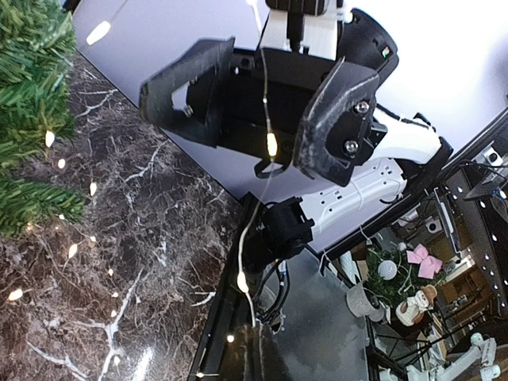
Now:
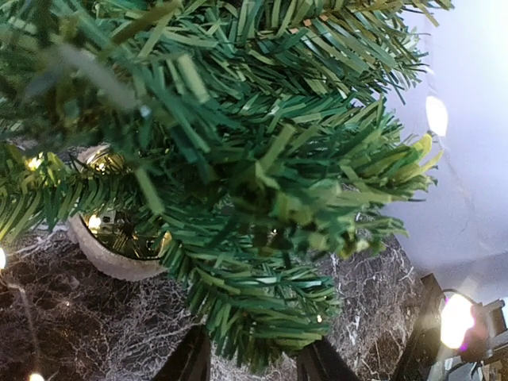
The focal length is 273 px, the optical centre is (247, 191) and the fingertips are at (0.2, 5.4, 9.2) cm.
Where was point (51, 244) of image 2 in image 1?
out of view
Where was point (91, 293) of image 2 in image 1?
out of view
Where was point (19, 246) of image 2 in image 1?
out of view
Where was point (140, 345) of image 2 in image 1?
out of view
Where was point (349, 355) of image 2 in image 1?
[162, 275]
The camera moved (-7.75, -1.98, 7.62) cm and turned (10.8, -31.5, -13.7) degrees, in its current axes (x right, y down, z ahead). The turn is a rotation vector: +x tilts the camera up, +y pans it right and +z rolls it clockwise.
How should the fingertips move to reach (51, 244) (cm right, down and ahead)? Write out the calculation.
Match in image 1: out of view, so can't triangulate
Depth by eye ≈ 18.0 cm
Right of the camera ≈ -16.0 cm
Down from the camera ≈ 4.3 cm
From the fingertips = (right, down, depth) − fingertips = (-16.0, 4.3, 18.0) − (0.2, 5.4, 9.2) = (-16.2, -1.1, 8.8) cm
Is that point where the fingertips would close? no
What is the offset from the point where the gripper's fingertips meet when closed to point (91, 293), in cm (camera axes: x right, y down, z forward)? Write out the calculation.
Match in image 1: out of view, so can't triangulate
Depth by eye ≈ 18.0 cm
Right of the camera ≈ -12.2 cm
Down from the camera ≈ 8.0 cm
From the fingertips = (right, down, depth) − fingertips = (-12.2, 8.0, 18.0) − (0.2, 5.4, 9.2) = (-12.4, 2.6, 8.8) cm
Is that point where the fingertips would close? no
